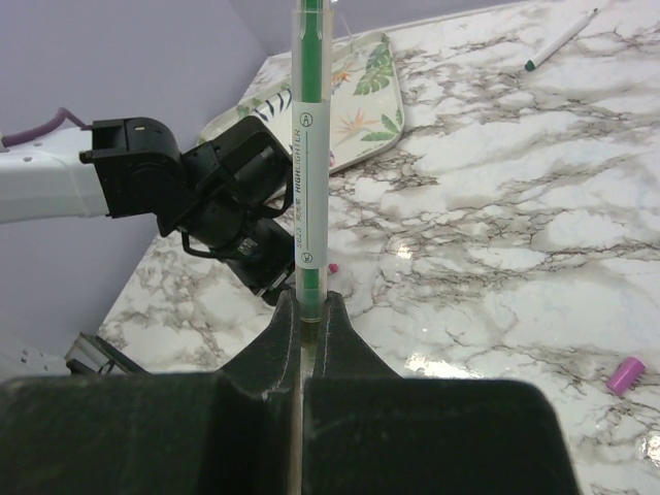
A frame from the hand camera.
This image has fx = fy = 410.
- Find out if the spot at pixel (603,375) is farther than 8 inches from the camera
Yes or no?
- yes
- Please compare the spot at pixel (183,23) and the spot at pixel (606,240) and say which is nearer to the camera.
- the spot at pixel (606,240)
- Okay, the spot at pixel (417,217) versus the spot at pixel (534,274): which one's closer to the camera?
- the spot at pixel (534,274)
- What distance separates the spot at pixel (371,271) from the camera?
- 19.6 inches
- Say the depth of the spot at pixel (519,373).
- 14.2 inches
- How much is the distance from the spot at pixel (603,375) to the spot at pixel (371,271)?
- 10.0 inches
